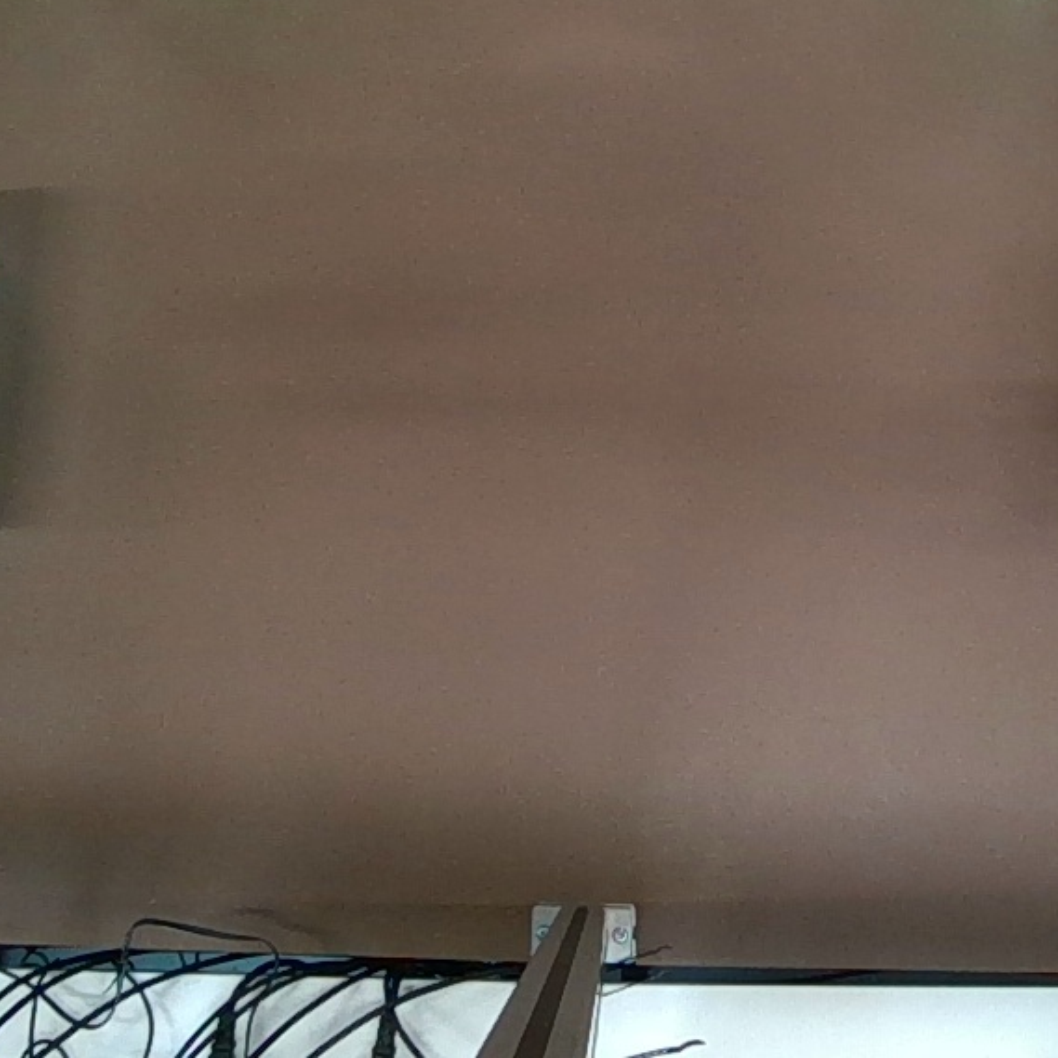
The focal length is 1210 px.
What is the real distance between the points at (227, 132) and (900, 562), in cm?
75.6
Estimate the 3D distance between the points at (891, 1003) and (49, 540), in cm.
80.0
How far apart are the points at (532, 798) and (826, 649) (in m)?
0.27
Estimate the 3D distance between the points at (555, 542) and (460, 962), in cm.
34.2
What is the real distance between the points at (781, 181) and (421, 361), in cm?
38.6
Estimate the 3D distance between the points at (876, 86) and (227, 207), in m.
0.65
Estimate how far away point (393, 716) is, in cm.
101.5
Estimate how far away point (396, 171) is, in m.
1.18
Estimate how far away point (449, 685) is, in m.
1.02
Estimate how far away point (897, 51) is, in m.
1.22
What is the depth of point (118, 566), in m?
1.05
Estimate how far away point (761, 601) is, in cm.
104.2
